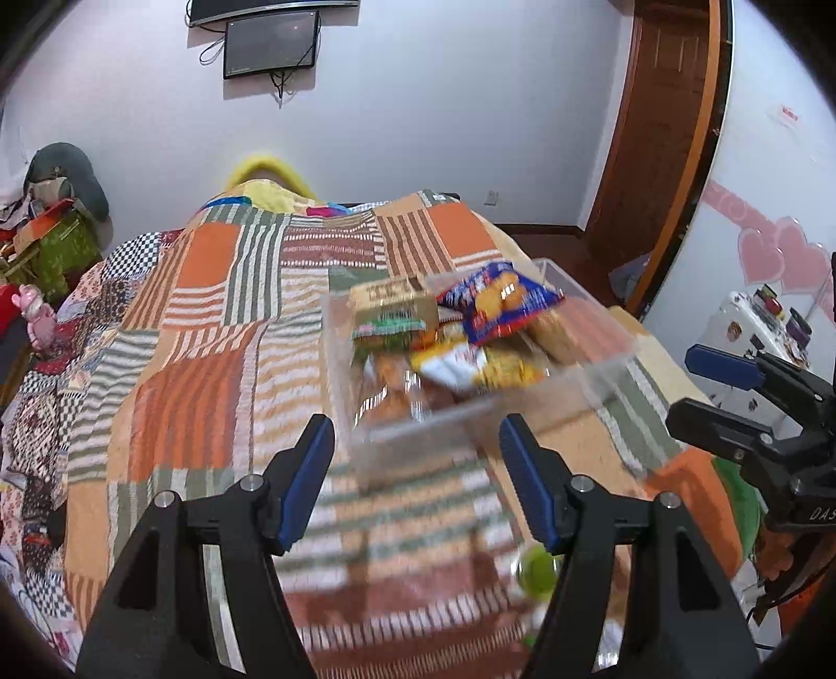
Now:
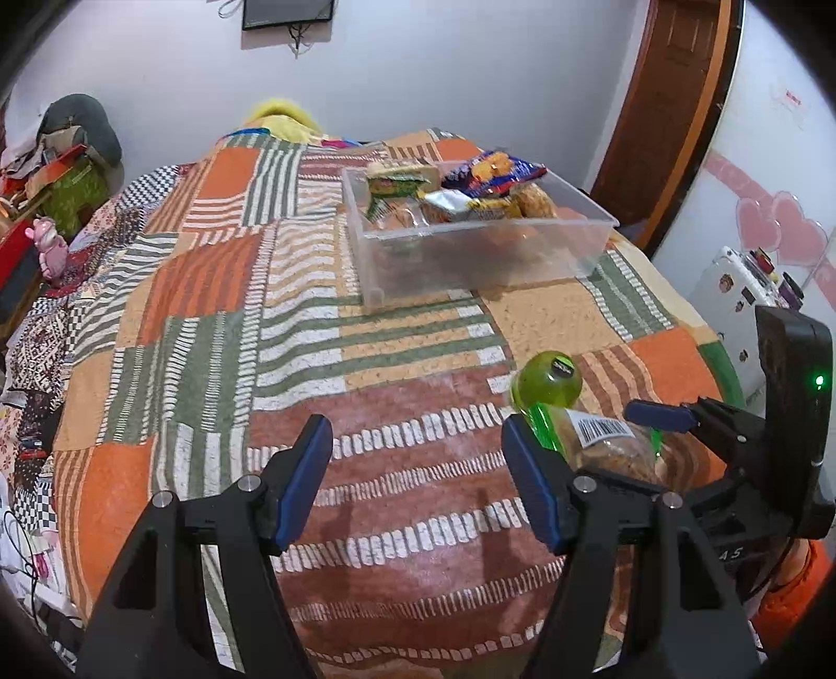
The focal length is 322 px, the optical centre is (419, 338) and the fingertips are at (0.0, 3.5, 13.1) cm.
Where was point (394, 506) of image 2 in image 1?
out of view
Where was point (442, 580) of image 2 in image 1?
out of view
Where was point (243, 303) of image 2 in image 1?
[230, 459]
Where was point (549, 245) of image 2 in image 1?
[562, 377]
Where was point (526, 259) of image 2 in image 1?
[536, 397]
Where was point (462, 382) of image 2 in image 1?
[468, 569]
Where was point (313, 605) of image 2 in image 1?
out of view
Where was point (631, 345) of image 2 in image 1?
[645, 484]
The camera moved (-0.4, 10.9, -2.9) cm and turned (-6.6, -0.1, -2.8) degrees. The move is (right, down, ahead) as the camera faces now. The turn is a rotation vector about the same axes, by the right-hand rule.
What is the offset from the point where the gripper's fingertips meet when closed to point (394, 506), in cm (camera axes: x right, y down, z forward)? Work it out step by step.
Same point in image 1: out of view, so can't triangulate
Depth: about 16.1 cm
Right of the camera: about -1.4 cm
Down from the camera: about 9.4 cm
From the fingertips = (right, down, depth) - fingertips = (-1.4, 9.4, 16.1) - (0.0, 3.5, 13.1) = (-1.4, 5.9, 3.0) cm
Between the fingers? no
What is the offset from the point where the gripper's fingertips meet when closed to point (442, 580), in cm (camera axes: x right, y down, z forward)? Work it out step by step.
Same point in image 1: out of view, so can't triangulate
Depth: about 13.1 cm
Right of the camera: about 1.2 cm
Down from the camera: about 12.5 cm
From the fingertips = (right, down, depth) - fingertips = (1.2, 12.5, 13.1) - (0.0, 3.5, 13.1) = (1.2, 9.0, 0.0) cm
Between the fingers? no
